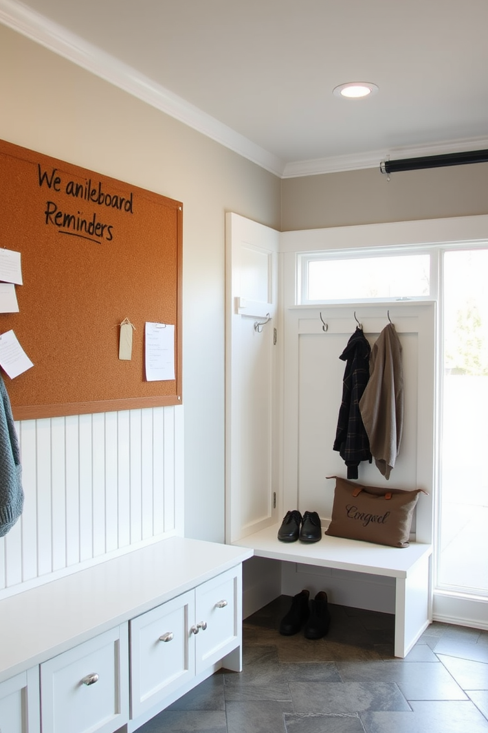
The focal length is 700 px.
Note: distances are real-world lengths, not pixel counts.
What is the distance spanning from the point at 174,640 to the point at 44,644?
689 mm

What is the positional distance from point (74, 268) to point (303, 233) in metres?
1.79

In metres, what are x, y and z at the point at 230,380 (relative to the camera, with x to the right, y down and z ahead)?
(-0.07, 0.07, 3.51)

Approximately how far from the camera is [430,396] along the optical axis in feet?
11.9

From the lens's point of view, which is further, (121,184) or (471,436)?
(471,436)

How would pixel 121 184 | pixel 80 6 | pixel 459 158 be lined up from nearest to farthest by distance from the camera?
1. pixel 80 6
2. pixel 121 184
3. pixel 459 158

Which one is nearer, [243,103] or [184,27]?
[184,27]

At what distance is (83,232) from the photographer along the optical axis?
2.55 m

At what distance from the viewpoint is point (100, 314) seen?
8.64 feet

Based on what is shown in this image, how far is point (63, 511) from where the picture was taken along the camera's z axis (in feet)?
8.10

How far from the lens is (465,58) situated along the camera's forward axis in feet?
8.69

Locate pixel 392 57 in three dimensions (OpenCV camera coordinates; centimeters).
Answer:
(55, -114, 265)

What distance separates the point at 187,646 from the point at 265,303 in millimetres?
1885

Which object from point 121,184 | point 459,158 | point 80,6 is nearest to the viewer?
point 80,6

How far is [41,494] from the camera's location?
7.77 feet

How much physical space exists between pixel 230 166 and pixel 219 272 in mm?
559

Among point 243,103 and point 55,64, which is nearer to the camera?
point 55,64

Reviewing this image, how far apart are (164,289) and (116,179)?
0.50 metres

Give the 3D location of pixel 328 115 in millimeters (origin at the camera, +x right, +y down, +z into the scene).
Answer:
(386, -1148, 3263)

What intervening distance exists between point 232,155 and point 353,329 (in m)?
1.12

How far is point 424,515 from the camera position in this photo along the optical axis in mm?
3638

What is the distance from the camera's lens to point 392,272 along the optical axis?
12.6 feet

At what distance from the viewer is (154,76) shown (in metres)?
2.82
